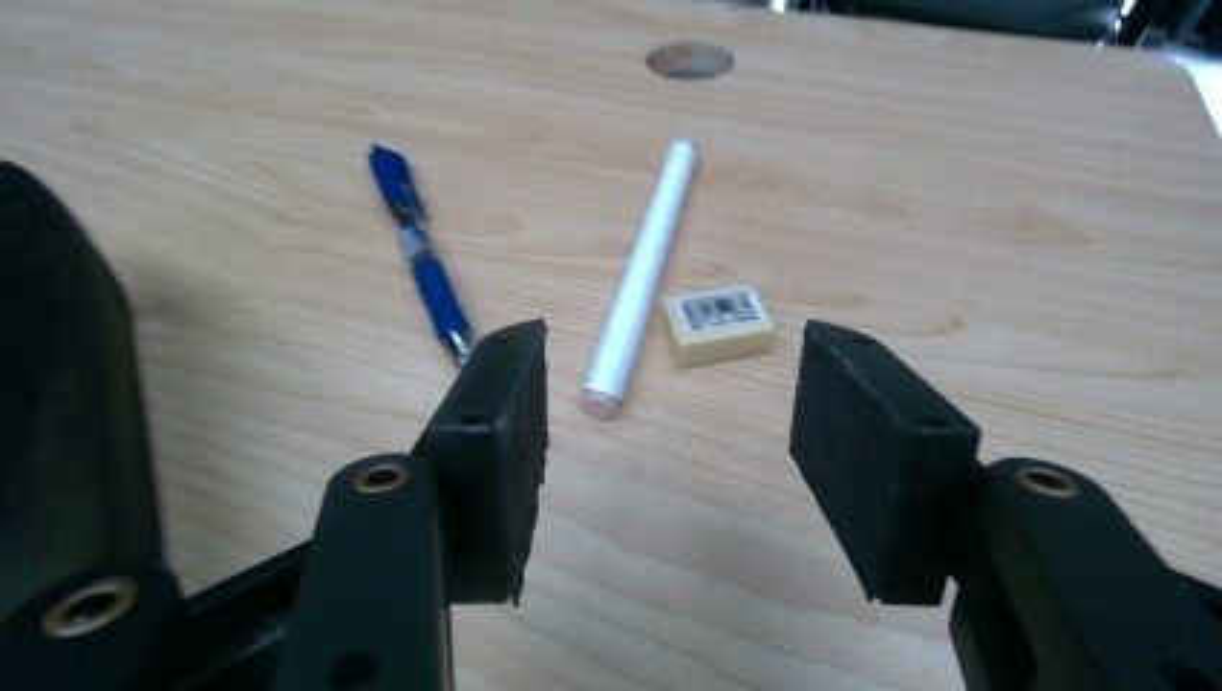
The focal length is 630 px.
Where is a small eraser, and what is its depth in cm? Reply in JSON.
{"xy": [719, 323], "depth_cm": 19.8}
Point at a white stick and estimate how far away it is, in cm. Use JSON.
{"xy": [609, 375], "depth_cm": 18.7}
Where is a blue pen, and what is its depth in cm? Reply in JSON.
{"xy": [393, 174], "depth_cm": 26.4}
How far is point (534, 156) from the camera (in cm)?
28.8
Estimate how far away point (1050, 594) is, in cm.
5.3
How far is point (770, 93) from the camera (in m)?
0.320
